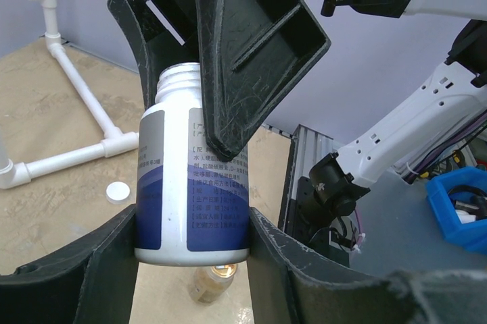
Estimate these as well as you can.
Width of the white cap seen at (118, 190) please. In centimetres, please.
4.0
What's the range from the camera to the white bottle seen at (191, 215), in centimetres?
10.9
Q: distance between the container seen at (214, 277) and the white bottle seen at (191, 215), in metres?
0.282
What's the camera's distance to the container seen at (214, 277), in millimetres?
362
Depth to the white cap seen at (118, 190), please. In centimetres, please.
49.8
